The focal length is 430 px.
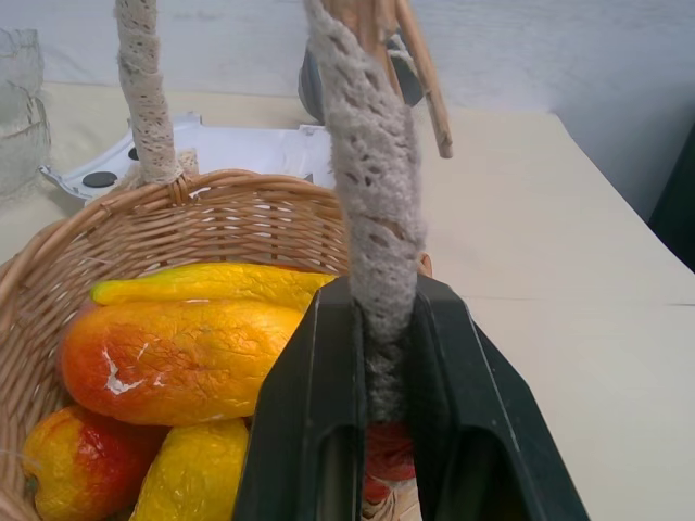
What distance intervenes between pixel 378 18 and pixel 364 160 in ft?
0.070

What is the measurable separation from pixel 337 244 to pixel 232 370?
0.476ft

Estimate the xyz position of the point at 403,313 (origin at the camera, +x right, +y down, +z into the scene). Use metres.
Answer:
(0.010, 0.009, 0.071)

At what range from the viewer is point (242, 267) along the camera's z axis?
21.7cm

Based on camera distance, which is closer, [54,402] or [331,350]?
[331,350]

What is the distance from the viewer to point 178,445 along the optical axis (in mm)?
160

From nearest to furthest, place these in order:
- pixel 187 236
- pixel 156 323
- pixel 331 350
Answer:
pixel 331 350 → pixel 156 323 → pixel 187 236

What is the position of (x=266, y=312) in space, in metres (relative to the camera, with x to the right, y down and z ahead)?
(-0.032, 0.022, 0.184)

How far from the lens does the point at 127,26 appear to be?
0.627 feet

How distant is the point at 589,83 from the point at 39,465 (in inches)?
30.47

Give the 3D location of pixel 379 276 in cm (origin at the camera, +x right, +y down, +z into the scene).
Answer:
(0.6, 0.3, 6.8)

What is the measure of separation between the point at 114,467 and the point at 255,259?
0.432ft

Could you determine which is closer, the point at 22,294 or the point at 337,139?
the point at 337,139

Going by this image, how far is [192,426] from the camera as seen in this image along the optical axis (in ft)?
0.540

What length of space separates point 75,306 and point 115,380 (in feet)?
0.227

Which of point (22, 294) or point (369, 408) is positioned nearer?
point (369, 408)

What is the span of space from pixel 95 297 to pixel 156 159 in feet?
0.247

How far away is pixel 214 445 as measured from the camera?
0.527 ft

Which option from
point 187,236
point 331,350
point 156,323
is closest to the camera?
point 331,350

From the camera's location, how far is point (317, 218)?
0.866 feet

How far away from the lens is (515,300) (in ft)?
1.100

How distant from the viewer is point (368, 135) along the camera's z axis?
0.063 meters

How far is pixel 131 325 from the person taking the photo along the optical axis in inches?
6.71
